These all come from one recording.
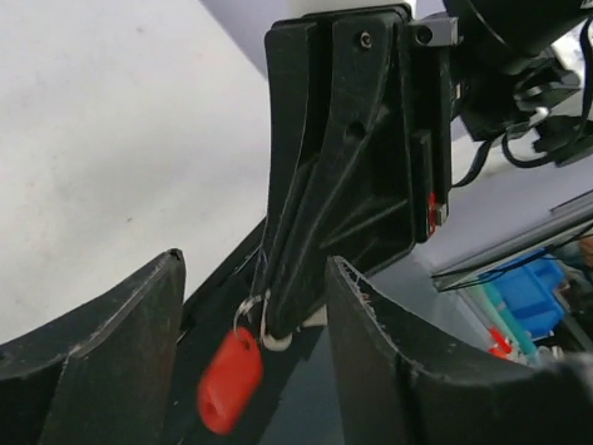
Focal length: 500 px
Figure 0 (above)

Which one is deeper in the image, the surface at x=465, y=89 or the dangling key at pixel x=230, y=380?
the surface at x=465, y=89
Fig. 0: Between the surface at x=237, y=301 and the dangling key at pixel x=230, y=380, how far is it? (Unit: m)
about 0.418 m
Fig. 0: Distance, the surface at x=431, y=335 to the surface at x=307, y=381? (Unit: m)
about 0.549 m
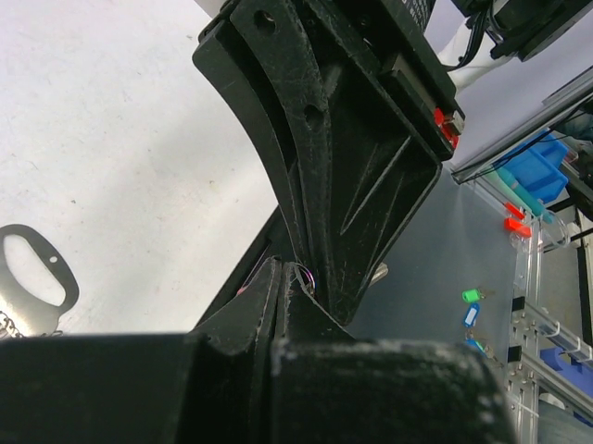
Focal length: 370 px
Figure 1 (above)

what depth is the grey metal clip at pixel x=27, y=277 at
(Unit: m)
about 0.409 m
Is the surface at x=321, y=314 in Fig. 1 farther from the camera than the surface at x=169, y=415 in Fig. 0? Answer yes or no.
no
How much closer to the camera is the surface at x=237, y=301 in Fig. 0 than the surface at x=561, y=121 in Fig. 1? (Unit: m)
0.108 m
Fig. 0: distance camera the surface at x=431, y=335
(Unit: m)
about 0.088 m
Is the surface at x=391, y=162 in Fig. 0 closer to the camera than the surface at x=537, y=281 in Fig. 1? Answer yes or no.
yes
